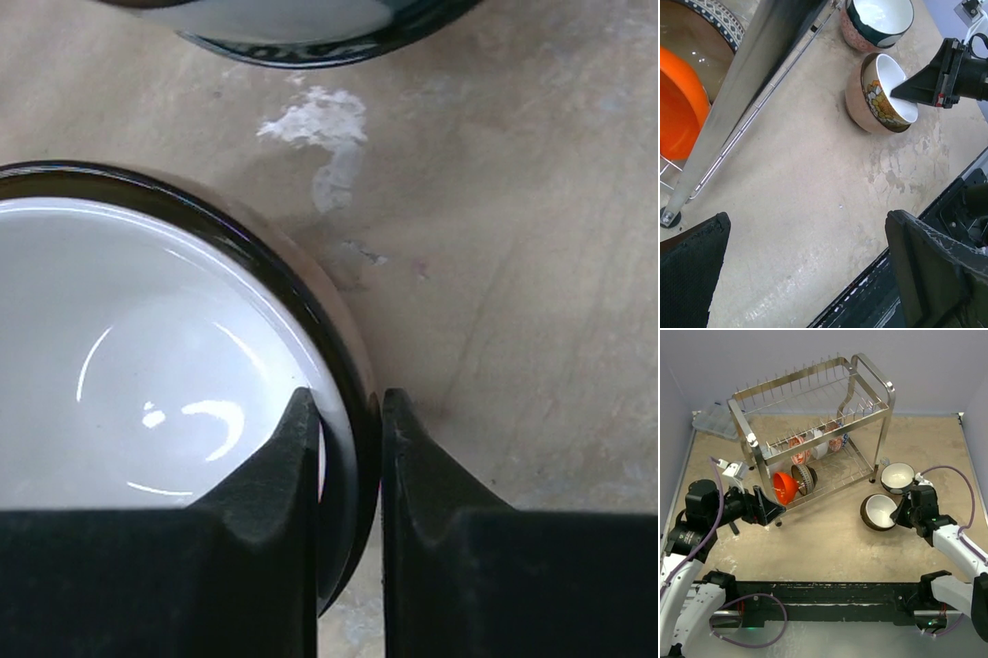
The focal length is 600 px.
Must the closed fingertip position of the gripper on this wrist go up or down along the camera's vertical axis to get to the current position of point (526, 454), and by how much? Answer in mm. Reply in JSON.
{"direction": "down", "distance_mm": 19}

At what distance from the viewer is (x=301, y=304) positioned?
0.117m

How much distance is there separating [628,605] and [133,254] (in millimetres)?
130

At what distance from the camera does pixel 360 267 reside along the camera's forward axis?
179mm

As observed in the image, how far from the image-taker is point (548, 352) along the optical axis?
16.4 centimetres

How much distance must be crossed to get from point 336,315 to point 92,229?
5.2cm

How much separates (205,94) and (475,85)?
0.083 m

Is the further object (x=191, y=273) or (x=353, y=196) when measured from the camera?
(x=353, y=196)

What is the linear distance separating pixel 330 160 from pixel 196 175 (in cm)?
4.6

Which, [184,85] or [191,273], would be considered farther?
[184,85]

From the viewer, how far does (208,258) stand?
11.1 cm

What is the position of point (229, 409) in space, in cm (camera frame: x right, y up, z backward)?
(-2.8, -2.2, -16.8)

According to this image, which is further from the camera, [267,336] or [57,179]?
[267,336]

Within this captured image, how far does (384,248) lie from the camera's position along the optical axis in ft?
0.575

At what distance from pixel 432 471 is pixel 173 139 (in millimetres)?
148

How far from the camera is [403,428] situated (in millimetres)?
112

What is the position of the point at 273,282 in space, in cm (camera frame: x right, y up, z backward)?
(-1.0, 0.9, -11.4)

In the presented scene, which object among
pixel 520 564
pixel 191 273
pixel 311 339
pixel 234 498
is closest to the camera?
pixel 520 564

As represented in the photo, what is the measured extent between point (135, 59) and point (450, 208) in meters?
0.112

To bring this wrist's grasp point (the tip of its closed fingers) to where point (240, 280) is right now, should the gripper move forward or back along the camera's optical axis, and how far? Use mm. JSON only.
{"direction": "back", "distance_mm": 38}

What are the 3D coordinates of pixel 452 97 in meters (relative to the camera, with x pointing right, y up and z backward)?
(0.034, 0.063, -0.160)

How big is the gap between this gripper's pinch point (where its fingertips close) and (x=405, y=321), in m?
0.039

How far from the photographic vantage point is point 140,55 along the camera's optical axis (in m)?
0.192

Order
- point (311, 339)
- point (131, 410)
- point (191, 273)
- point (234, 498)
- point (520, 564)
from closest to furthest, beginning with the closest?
point (520, 564) < point (234, 498) < point (311, 339) < point (191, 273) < point (131, 410)

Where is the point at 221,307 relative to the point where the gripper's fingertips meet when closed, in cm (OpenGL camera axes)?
(-3.4, 2.3, -0.9)

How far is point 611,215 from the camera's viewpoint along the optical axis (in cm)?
15.1

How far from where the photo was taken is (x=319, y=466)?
94mm
